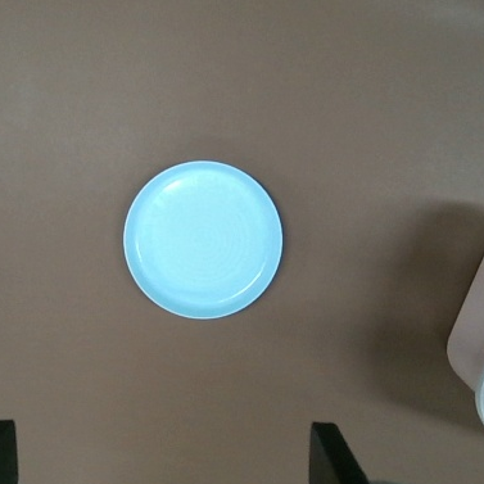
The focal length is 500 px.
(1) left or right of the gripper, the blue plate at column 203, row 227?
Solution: right
